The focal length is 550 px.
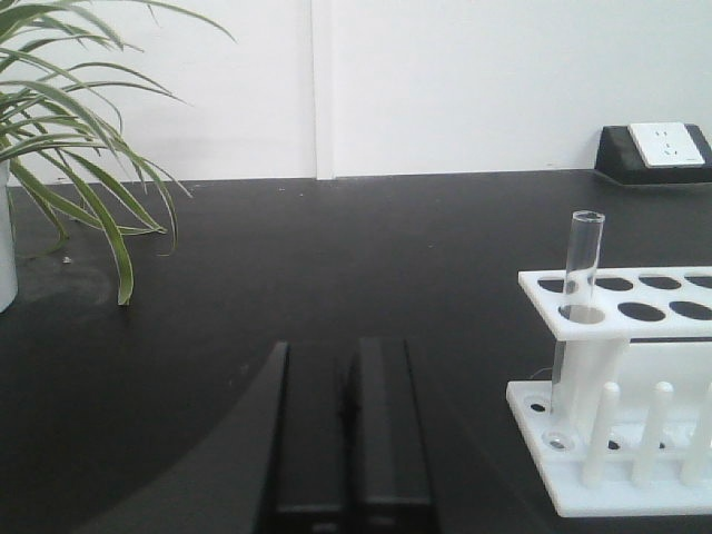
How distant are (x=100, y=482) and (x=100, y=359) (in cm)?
12.7

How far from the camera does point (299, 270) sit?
1.837ft

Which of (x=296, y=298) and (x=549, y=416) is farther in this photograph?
(x=296, y=298)

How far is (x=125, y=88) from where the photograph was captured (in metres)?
0.784

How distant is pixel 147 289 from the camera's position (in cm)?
52.6

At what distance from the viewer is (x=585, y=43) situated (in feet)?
2.658

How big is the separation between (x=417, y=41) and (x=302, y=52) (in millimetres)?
166

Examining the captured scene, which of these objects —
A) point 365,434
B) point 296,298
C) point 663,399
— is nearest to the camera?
point 365,434

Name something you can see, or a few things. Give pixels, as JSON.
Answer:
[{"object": "potted plant", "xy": [32, 122]}]

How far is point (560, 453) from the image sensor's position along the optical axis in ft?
1.063

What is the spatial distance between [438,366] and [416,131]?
508 mm

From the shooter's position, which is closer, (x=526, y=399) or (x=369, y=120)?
(x=526, y=399)

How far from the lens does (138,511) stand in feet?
0.210

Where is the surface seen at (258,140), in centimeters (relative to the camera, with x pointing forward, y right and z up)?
(82.8, -12.8, 15.2)

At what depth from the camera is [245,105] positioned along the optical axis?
31.74 inches

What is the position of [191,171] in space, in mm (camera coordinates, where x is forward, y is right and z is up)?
(839, -231, 106)

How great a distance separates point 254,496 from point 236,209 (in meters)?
0.675

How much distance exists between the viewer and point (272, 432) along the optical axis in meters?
0.082
